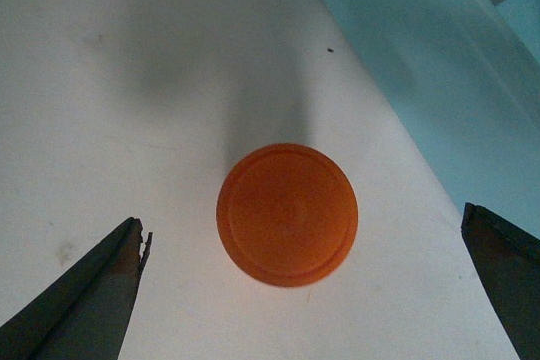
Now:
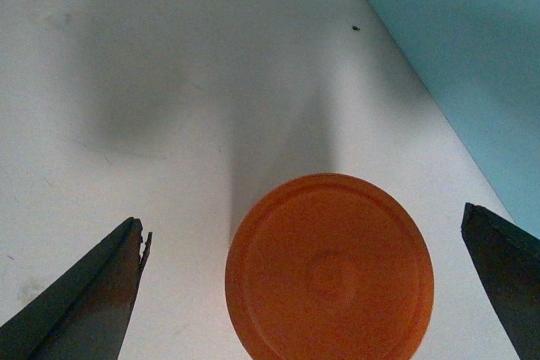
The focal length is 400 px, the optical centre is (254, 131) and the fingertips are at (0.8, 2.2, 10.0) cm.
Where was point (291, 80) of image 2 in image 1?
[278, 87]
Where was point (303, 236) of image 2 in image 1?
[270, 184]
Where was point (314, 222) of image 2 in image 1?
[279, 175]
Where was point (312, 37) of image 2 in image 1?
[296, 55]
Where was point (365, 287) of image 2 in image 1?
[310, 218]
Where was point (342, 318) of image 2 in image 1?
[294, 238]
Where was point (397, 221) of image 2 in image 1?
[335, 176]
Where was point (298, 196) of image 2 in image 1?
[268, 157]
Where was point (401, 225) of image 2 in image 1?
[337, 179]
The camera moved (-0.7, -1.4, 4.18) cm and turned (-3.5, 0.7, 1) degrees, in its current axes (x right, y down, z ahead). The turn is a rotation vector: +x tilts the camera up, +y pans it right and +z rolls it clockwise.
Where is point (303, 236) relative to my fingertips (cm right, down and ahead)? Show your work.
Match in image 1: (270, 184)
Lens distortion: small
With the camera's turn undone = (270, 184) rotated by (3.5, -0.7, -1) degrees = (266, 159)
Parallax in y = 159 - 236 = -77 px
Pixels from centre = 159 - 131 = 28 px
Depth = (focal length · move down - pixels from centre · move ahead) / parallax = (400 · (-1.4) - 28 · 4.18) / (-77) = (-560 - 117.04) / (-77) = -677.04 / (-77) = 8.8 cm
Right of the camera = (x - centre x) · depth / focal length = (303 - 254) · 8.8 / 400 = 1.1 cm
Down from the camera = (y - centre y) · depth / focal length = (236 - 131) · 8.8 / 400 = 2.3 cm
Offset = (right, down, depth) - fingertips = (1.1, 2.3, 8.8) - (0.8, 2.2, 10.0) = (0.3, 0.1, -1.2) cm
Between the fingers? yes
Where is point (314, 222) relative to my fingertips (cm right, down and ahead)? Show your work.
Match in image 1: (279, 175)
Lens distortion: small
With the camera's turn undone = (279, 175) rotated by (3.5, -0.7, -1) degrees = (275, 150)
Parallax in y = 150 - 222 = -72 px
Pixels from centre = 150 - 131 = 19 px
Depth = (focal length · move down - pixels from centre · move ahead) / parallax = (400 · (-1.4) - 19 · 4.18) / (-72) = (-560 - 79.42) / (-72) = -639.42 / (-72) = 8.9 cm
Right of the camera = (x - centre x) · depth / focal length = (314 - 254) · 8.9 / 400 = 1.3 cm
Down from the camera = (y - centre y) · depth / focal length = (222 - 131) · 8.9 / 400 = 2.0 cm
Offset = (right, down, depth) - fingertips = (1.3, 2.0, 8.9) - (0.8, 2.2, 10.0) = (0.5, -0.2, -1.1) cm
Between the fingers? yes
